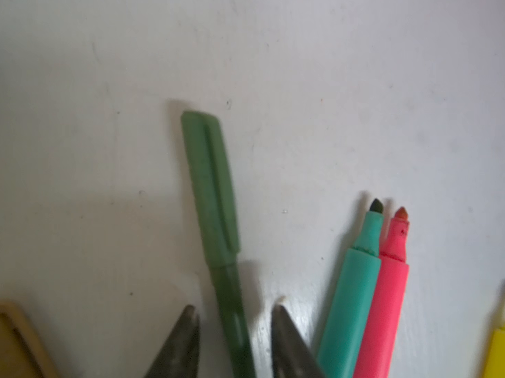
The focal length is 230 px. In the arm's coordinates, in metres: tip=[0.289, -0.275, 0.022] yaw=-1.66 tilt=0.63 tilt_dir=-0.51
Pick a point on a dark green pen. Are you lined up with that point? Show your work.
Dark green pen: at (230, 314)
Going straight down, the gripper lands at: (235, 316)
Offset right in the picture ≈ -0.002 m
Offset up in the picture ≈ 0.002 m
Picture right, in the arm's axes = (cos(yaw), sin(yaw)) = (cos(-1.66), sin(-1.66)) = (-0.089, -0.996)
Picture up, in the arm's axes = (-sin(yaw), cos(yaw)) = (0.996, -0.089)
Move = offset right · picture right + offset up · picture up = -0.002 · (-0.089, -0.996) + 0.002 · (0.996, -0.089) = (0.002, 0.002) m
Target = tip + move = (0.289, -0.275) + (0.002, 0.002) = (0.291, -0.273) m
Length of the move = √(0.002² + 0.002²) = 0.003 m
Lined up (within 0.02 m)? 0.003 < 0.02, so yes
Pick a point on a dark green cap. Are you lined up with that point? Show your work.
Dark green cap: at (211, 185)
Going straight down, the gripper lands at: (235, 316)
Offset right in the picture ≈ -0.011 m
Offset up in the picture ≈ 0.051 m
Picture right, in the arm's axes = (cos(yaw), sin(yaw)) = (cos(-1.66), sin(-1.66)) = (-0.089, -0.996)
Picture up, in the arm's axes = (-sin(yaw), cos(yaw)) = (0.996, -0.089)
Move = offset right · picture right + offset up · picture up = -0.011 · (-0.089, -0.996) + 0.051 · (0.996, -0.089) = (0.052, 0.006) m
Target = tip + move = (0.289, -0.275) + (0.052, 0.006) = (0.341, -0.269) m
Length of the move = √(0.052² + 0.006²) = 0.052 m
Lined up (within 0.02 m)? 0.052 ≥ 0.02, so no
